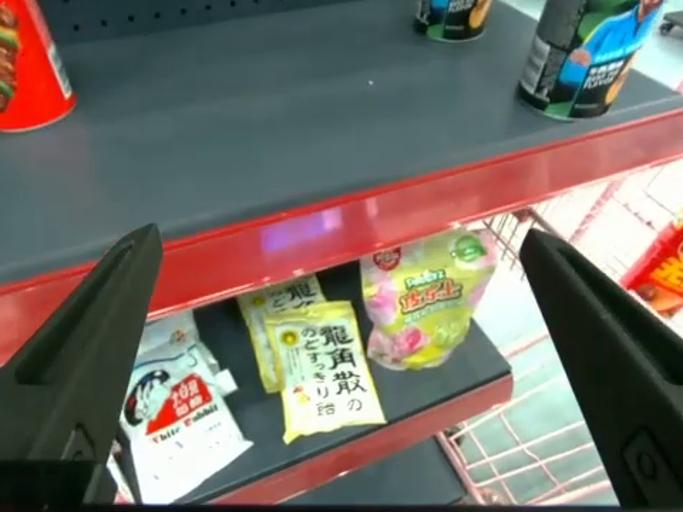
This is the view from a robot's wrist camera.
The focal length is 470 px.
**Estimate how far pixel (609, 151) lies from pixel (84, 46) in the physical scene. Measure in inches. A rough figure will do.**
18 in.

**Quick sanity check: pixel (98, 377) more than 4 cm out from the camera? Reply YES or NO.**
YES.

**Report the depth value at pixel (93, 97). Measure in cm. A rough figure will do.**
35 cm.

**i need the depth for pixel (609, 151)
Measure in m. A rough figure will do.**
0.35 m.

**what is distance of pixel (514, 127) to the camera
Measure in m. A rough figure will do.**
0.33 m.

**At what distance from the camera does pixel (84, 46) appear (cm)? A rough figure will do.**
42 cm.

